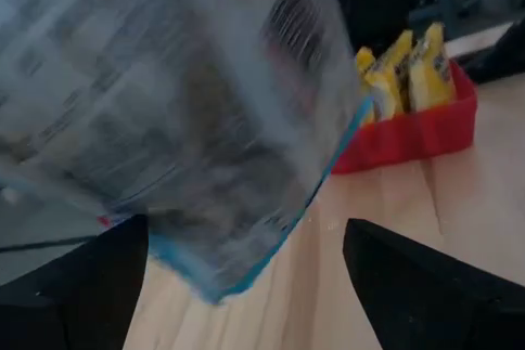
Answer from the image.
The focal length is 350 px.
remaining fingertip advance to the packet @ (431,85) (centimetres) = 31.5
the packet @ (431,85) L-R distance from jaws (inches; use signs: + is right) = +9.1
